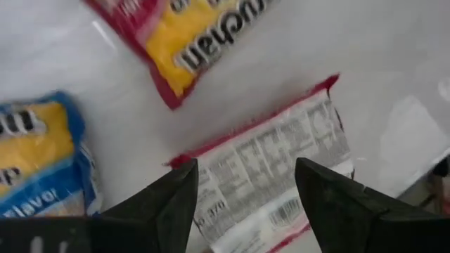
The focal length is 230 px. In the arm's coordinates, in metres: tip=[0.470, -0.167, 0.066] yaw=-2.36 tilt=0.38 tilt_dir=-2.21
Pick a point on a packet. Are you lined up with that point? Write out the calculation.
Packet: pixel (180, 32)
Where the gripper would land: (226, 148)
Offset right in the picture ≈ -0.024 m
Offset up in the picture ≈ 0.063 m
Picture right, in the arm's axes = (cos(yaw), sin(yaw)) = (cos(-2.36), sin(-2.36)) = (-0.710, -0.704)
Picture up, in the arm's axes = (-sin(yaw), cos(yaw)) = (0.704, -0.710)
Move = offset right × picture right + offset up × picture up = -0.024 × (-0.710, -0.704) + 0.063 × (0.704, -0.710) = (0.061, -0.028) m
New position = tip + move = (0.470, -0.167) + (0.061, -0.028) = (0.531, -0.195) m
Length of the move = √(0.061² + (-0.028)²) = 0.067 m
Lined up (within 0.02 m)? 0.067 ≥ 0.02, so no
